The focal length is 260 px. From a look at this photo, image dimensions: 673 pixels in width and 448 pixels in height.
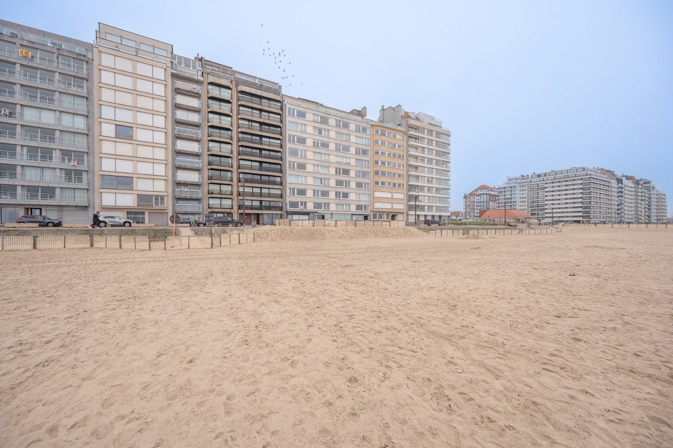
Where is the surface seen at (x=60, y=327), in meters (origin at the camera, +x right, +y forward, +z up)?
(-7.00, 6.65, -2.62)

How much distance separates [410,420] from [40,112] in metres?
62.4

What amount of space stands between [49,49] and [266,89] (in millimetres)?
34281

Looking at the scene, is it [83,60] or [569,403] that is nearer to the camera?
[569,403]

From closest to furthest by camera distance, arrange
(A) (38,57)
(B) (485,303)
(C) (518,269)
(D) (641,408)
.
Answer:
(D) (641,408)
(B) (485,303)
(C) (518,269)
(A) (38,57)

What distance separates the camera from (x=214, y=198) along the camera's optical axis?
50.6 m

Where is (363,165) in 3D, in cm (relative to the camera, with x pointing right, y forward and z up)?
(706, 6756, 1515)

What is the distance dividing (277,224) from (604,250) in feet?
116

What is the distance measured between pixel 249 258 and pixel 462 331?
47.5ft

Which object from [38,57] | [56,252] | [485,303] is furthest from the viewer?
[38,57]

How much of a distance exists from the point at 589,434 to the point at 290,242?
1110 inches

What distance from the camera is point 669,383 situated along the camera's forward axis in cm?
435

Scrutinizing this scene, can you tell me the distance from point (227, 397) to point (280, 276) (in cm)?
839

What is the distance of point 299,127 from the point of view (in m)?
58.9

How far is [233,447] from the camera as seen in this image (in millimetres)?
3164

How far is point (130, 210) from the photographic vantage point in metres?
44.0

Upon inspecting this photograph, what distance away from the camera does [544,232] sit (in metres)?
56.7

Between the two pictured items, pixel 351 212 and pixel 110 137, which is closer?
pixel 110 137

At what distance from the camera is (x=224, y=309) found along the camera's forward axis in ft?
26.0

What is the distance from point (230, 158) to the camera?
174 ft

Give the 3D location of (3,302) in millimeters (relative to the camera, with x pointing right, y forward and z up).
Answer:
(-10780, 8484, -2534)

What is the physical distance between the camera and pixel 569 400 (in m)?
3.93

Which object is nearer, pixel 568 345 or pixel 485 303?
pixel 568 345
